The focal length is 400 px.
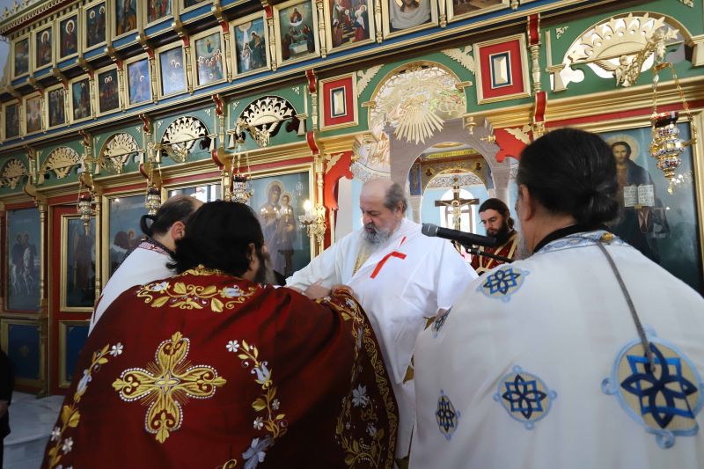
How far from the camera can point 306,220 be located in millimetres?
4934

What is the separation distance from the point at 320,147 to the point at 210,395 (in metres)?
4.21

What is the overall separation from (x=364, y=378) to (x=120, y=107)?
23.0 feet

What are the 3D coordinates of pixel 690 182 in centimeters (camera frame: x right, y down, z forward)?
(290, -44, 343)

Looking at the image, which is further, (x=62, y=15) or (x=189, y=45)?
(x=62, y=15)

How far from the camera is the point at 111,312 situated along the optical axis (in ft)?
4.64

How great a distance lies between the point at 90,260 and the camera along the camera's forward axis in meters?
7.38

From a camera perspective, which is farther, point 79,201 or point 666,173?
point 79,201

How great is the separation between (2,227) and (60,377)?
366 centimetres

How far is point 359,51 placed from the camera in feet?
16.2

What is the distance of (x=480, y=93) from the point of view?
14.2ft

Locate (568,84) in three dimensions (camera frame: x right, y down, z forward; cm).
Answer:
(213, -148, 394)

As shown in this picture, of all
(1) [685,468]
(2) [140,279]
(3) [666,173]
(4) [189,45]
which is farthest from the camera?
(4) [189,45]

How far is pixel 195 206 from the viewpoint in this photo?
2271 mm

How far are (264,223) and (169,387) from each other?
434 centimetres

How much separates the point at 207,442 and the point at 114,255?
22.9ft

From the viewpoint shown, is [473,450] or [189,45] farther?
[189,45]

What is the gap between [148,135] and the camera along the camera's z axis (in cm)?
667

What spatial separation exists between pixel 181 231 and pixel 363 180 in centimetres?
440

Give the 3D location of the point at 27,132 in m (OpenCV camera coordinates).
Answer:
(-6.60, -2.08, 8.15)

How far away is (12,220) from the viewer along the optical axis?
848 centimetres

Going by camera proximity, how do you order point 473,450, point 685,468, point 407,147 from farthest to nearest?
point 407,147
point 473,450
point 685,468

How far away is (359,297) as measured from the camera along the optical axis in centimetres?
242
